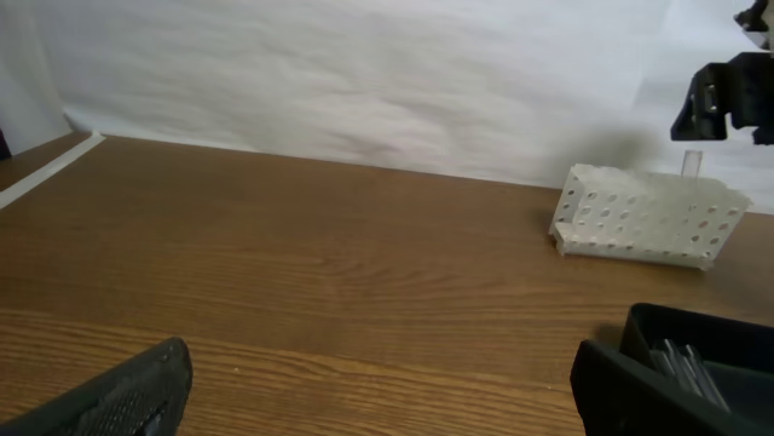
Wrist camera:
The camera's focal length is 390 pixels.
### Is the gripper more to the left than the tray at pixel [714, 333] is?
Yes.

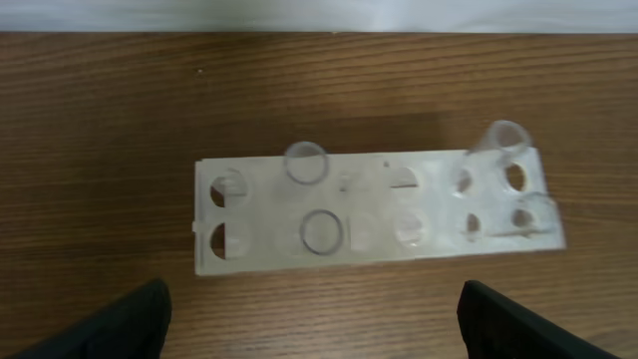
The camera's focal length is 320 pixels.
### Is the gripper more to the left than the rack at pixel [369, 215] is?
Yes.

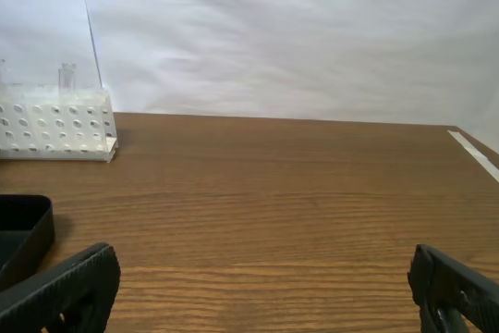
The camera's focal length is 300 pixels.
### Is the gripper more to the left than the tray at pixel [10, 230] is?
No.

